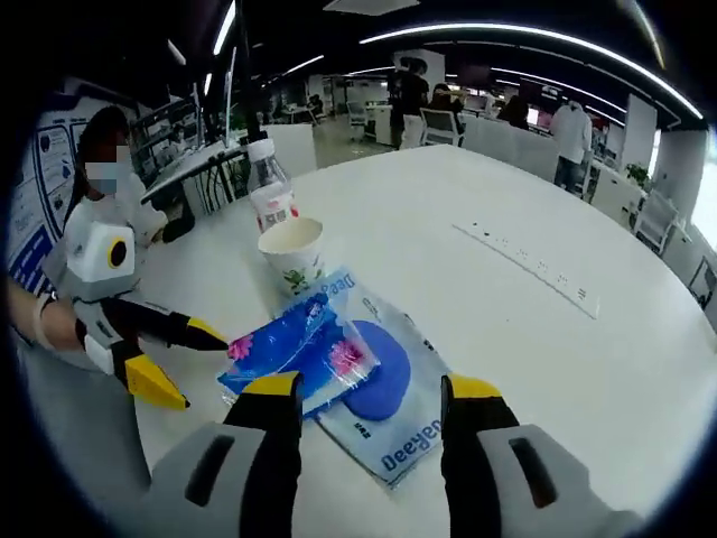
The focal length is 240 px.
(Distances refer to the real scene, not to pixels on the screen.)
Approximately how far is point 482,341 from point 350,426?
0.158 m

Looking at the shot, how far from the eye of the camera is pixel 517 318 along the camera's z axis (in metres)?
0.242

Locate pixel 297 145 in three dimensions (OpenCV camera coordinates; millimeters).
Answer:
(-607, -1081, 1727)

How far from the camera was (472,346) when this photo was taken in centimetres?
22.2

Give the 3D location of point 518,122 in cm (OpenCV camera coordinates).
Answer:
(157.7, -159.3, 175.7)

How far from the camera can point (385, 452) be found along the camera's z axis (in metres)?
0.145

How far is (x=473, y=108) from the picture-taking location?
99.44 inches

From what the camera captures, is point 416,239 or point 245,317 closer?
point 245,317

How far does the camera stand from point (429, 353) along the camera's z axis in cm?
20.6

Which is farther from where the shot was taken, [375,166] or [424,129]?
[424,129]

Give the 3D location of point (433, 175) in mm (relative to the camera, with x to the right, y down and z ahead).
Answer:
(171, -262, 581)

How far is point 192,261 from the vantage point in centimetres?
34.9

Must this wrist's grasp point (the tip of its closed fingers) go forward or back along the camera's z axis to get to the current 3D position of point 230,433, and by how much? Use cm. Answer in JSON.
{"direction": "back", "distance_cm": 7.5}

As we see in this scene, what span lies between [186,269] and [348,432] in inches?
15.03

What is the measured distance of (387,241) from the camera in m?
0.361

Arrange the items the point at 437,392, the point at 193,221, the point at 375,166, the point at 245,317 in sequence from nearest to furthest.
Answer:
1. the point at 437,392
2. the point at 245,317
3. the point at 193,221
4. the point at 375,166

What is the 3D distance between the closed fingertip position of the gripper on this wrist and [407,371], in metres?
0.080

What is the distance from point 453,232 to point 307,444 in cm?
36.1

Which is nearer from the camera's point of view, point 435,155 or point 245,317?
point 245,317

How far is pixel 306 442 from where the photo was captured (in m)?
0.158

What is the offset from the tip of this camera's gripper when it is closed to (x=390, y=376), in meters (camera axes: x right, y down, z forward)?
(0.007, 0.036, 0.067)

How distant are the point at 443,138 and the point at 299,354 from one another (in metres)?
2.871

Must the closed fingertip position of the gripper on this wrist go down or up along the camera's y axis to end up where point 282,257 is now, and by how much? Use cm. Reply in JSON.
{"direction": "up", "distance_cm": 7.1}

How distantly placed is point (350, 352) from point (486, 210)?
40.6 centimetres

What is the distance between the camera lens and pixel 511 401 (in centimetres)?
17.1

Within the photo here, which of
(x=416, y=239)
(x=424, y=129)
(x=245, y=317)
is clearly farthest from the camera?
(x=424, y=129)

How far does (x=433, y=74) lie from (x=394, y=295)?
4383 millimetres
